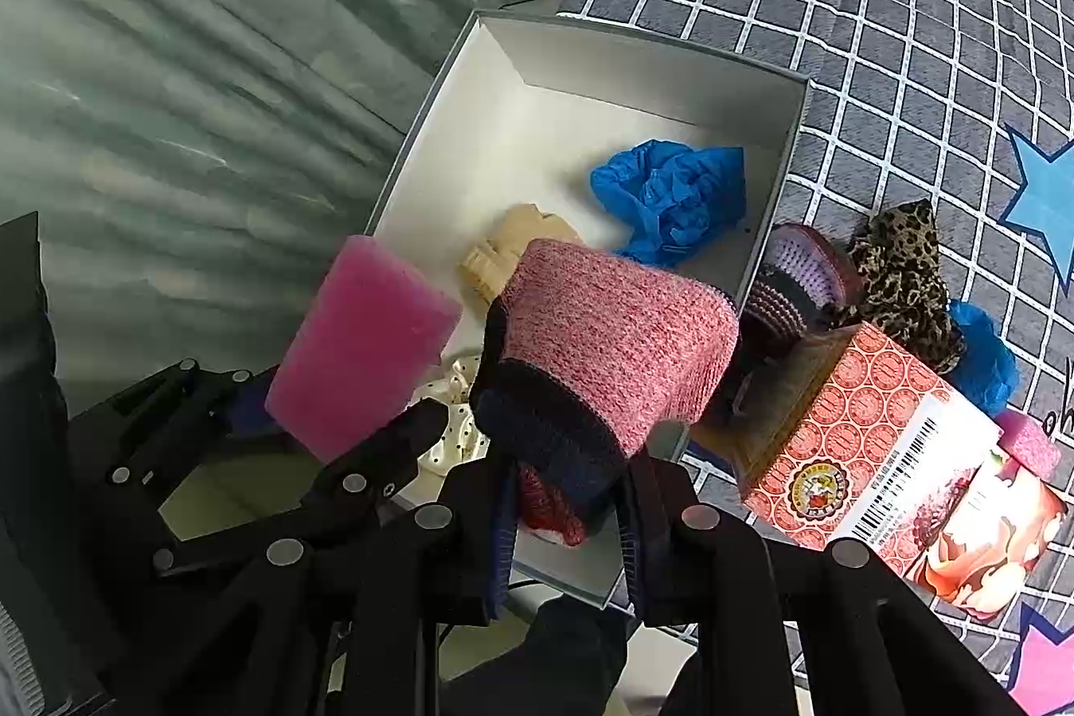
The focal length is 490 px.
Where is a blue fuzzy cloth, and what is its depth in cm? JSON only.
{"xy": [676, 196], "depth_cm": 26.5}
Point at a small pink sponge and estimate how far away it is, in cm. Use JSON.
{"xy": [375, 325], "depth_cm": 14.1}
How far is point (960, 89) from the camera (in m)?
0.261
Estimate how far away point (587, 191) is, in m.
0.331
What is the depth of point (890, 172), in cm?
27.7
